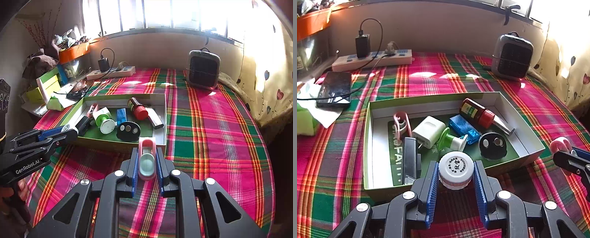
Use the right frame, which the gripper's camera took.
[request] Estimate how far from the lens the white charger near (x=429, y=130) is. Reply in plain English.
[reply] Along the camera's viewing axis, the white charger near (x=429, y=130) is 21.5 cm out.
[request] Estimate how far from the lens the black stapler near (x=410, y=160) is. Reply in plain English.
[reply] Along the camera's viewing axis, the black stapler near (x=410, y=160) is 16.8 cm out.
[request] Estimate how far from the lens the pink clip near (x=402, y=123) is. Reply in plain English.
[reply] Along the camera's viewing axis, the pink clip near (x=402, y=123) is 23.8 cm out.
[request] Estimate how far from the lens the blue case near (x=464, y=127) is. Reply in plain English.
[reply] Along the camera's viewing axis, the blue case near (x=464, y=127) is 23.3 cm out.
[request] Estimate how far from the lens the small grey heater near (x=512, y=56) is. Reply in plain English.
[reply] Along the camera's viewing axis, the small grey heater near (x=512, y=56) is 38.6 cm out.
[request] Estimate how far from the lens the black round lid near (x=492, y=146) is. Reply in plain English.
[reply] Along the camera's viewing axis, the black round lid near (x=492, y=146) is 20.9 cm out.
